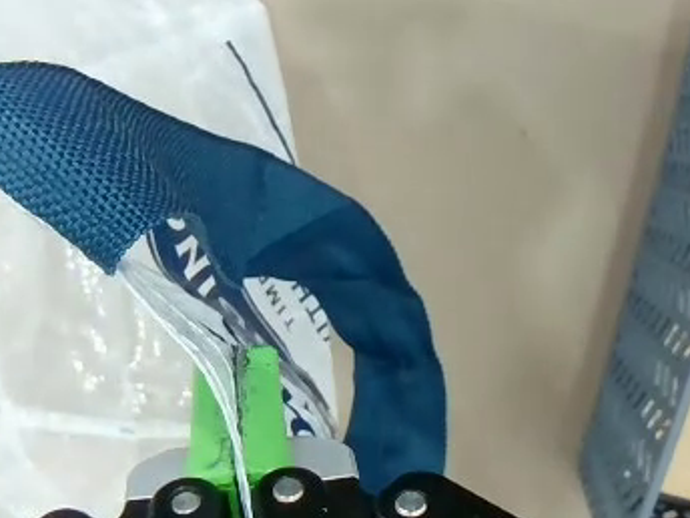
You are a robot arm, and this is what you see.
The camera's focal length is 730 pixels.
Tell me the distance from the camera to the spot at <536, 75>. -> Roughly 11.2 inches.
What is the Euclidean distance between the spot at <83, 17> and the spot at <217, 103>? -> Roughly 2.7 inches.
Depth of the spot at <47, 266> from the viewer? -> Roughly 10.5 inches.
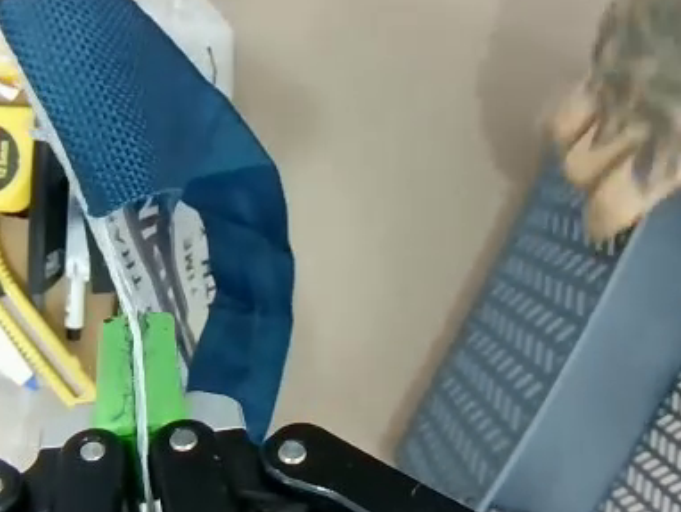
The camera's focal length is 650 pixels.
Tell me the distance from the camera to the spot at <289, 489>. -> Roughly 3.8 inches.
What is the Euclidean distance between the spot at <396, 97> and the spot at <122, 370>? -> Roughly 11.7 inches.
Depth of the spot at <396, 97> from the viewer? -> Roughly 15.1 inches.
